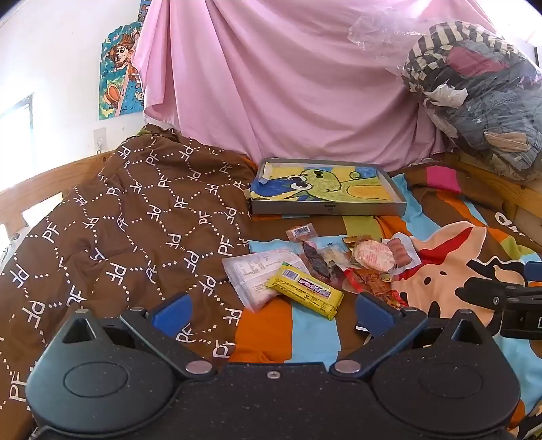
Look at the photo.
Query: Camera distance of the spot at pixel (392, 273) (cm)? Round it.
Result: Roughly 42cm
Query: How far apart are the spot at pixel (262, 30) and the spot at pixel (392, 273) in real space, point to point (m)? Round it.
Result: Roughly 0.74m
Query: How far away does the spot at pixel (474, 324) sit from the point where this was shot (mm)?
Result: Roughly 70mm
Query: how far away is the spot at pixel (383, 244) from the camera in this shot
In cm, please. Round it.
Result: Roughly 45cm
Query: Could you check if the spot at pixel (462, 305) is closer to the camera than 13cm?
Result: No
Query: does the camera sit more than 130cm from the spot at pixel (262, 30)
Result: No
